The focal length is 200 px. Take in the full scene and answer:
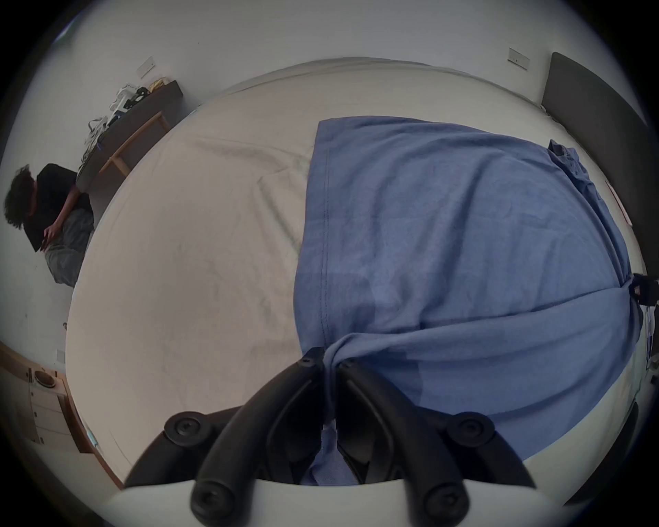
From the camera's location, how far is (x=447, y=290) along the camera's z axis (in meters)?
0.116

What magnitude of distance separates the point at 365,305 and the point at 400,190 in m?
0.108

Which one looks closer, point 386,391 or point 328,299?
point 386,391

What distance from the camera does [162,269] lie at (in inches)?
6.46

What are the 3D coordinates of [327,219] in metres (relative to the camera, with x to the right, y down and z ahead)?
(-0.002, -0.036, 0.156)

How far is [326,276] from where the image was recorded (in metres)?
0.133

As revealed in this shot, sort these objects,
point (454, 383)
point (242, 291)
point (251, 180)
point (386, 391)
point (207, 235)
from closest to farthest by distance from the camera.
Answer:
point (386, 391) → point (454, 383) → point (242, 291) → point (207, 235) → point (251, 180)

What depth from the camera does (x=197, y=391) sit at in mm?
107

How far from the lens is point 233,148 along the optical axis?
0.251 metres

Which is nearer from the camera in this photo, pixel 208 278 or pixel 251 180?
pixel 208 278

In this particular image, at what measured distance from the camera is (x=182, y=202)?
0.210 m

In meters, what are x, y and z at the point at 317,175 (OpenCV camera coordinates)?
(-0.013, -0.091, 0.185)

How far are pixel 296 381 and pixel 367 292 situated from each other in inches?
2.80

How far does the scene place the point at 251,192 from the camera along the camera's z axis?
0.189 m

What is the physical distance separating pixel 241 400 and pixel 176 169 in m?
0.400

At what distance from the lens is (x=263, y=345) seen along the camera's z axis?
0.120 m

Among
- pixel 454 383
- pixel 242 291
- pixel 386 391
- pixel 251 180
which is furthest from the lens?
pixel 251 180

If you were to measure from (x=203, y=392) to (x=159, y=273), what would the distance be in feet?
0.458

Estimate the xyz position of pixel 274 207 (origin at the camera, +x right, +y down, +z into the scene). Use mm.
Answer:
(-52, -53, 173)

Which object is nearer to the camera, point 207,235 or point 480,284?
point 480,284

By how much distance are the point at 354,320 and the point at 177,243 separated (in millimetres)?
206

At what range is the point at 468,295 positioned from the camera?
0.112 m

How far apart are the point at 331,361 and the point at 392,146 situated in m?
0.220
